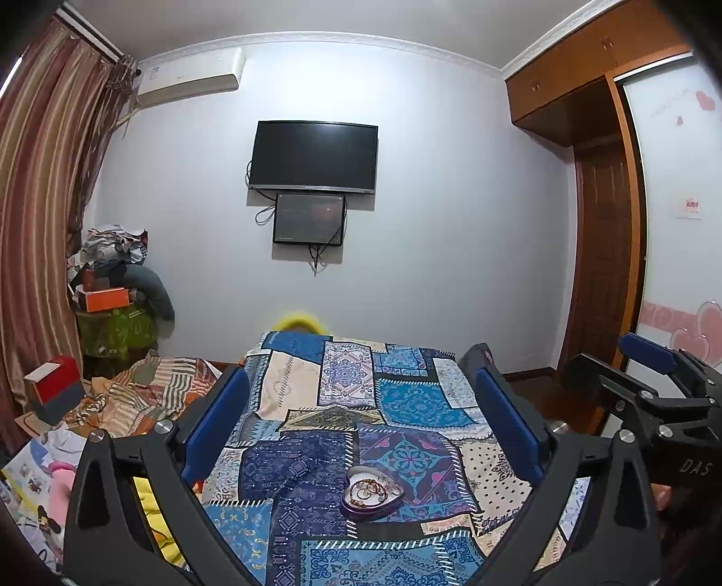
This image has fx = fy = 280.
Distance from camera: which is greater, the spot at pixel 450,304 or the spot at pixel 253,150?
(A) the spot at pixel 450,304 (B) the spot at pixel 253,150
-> A
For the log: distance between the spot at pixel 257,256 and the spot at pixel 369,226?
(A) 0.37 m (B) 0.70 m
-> B
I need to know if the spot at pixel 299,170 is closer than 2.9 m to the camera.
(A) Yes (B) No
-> A
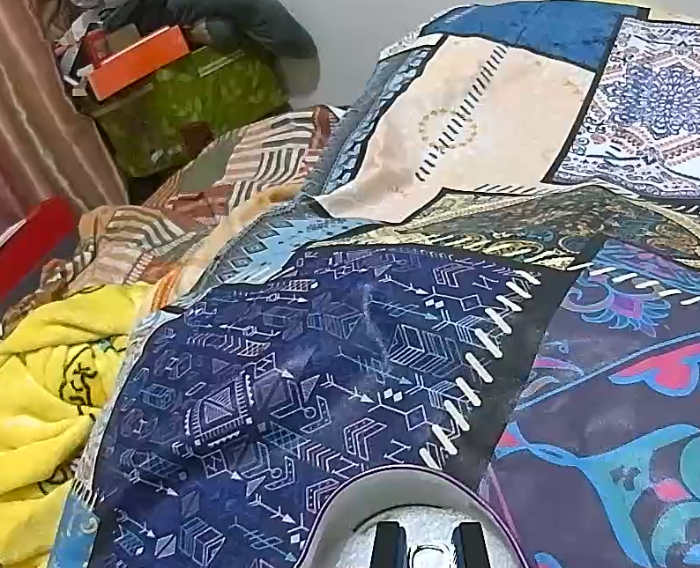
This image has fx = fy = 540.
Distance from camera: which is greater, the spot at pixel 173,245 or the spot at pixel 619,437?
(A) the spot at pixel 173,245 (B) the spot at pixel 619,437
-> A
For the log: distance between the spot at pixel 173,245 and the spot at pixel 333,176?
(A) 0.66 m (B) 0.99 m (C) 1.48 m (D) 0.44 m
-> D
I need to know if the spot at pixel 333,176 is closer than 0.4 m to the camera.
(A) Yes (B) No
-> B
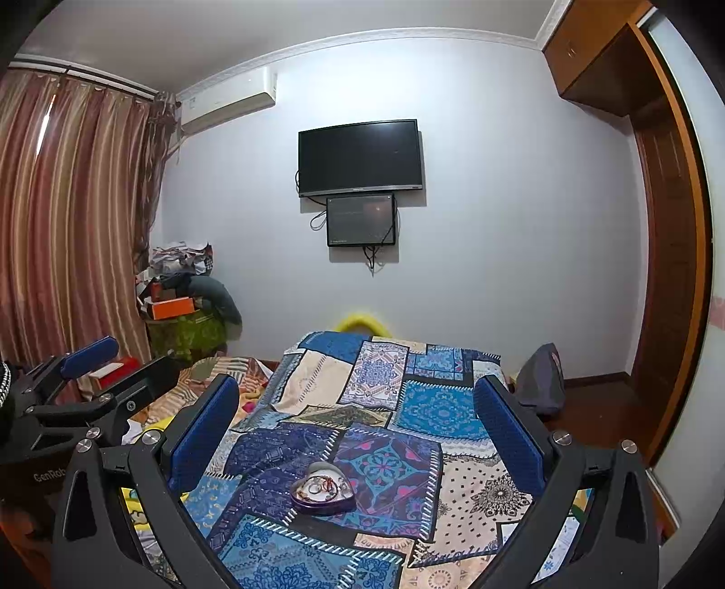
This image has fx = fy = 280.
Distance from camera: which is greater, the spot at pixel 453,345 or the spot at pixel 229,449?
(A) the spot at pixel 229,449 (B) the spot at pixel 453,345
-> B
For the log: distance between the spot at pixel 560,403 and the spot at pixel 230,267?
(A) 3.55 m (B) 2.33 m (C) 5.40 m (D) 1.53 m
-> B
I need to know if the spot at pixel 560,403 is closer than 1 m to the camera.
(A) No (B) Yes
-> A
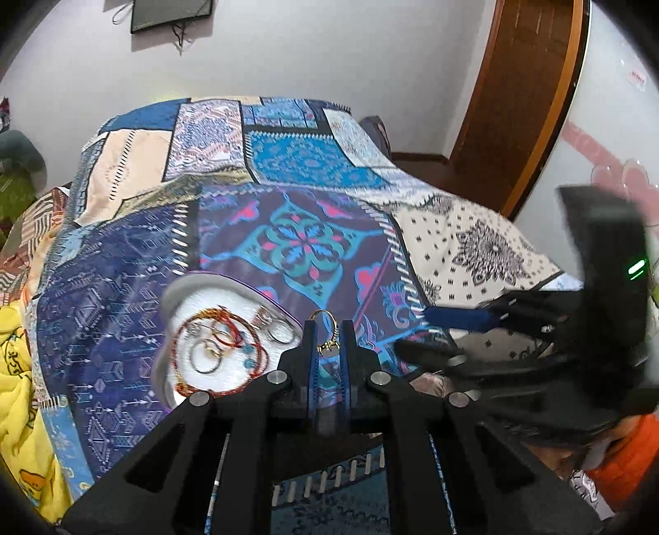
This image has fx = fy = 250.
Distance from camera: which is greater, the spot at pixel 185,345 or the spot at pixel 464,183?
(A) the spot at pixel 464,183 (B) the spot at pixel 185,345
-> A
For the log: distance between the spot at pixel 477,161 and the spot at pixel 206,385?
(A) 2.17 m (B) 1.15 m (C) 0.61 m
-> A
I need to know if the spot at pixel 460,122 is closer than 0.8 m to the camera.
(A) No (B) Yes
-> A
